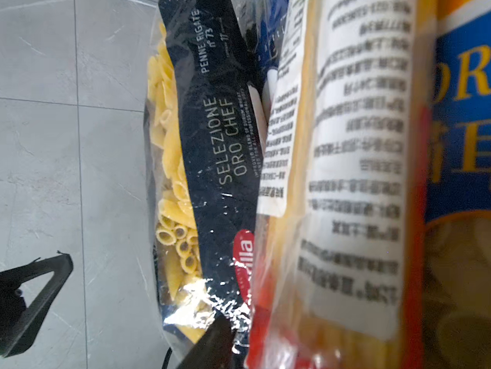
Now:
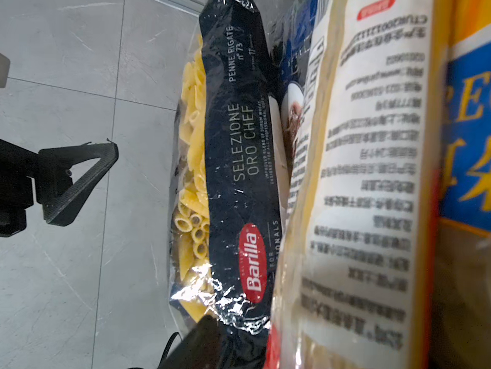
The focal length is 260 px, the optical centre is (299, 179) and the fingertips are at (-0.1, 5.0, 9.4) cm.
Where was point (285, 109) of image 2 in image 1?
[267, 98]
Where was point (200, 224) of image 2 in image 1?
[186, 236]
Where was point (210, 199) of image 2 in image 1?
[195, 207]
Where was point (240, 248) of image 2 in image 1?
[235, 258]
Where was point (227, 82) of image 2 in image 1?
[200, 73]
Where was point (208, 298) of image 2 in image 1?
[206, 318]
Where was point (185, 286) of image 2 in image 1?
[178, 307]
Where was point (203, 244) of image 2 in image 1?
[191, 256]
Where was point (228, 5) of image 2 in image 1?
out of view
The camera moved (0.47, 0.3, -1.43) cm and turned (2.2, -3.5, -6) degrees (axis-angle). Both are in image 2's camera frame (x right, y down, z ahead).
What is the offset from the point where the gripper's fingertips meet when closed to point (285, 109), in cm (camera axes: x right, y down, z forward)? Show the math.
Same point in image 1: (267, 98)
Lens distortion: small
Without the rotation = (267, 98) rotated by (-2.2, 3.5, 6) degrees = (291, 107)
Shift in x = 291 - 285 = 6 px, too small to triangulate
Estimated depth ≈ 17.6 cm
Right of the camera ≈ -0.9 cm
Down from the camera ≈ -4.5 cm
Offset = (right, down, depth) - fingertips = (-0.9, -4.5, 17.6) - (-0.1, 5.0, 9.4) = (-0.8, -9.5, 8.2) cm
Between the fingers? no
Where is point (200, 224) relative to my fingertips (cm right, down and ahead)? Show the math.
Same point in image 1: (186, 236)
Lens distortion: small
Without the rotation = (186, 236) rotated by (-2.2, 3.5, 6) degrees = (198, 234)
Shift in y = 234 - 224 = 10 px
Pixels from centre = 234 - 179 = 55 px
Depth = (focal length * move down - pixels from centre * move ahead) / shift = (260 * 0.3 - 55 * (-1.43)) / 10 = (78 - (-78.65)) / 10 = 156.65 / 10 = 15.7 cm
Right of the camera ≈ -5.9 cm
Down from the camera ≈ 2.5 cm
Offset = (right, down, depth) - fingertips = (-5.9, 2.5, 15.7) - (-0.1, 5.0, 9.4) = (-5.8, -2.5, 6.3) cm
Between the fingers? no
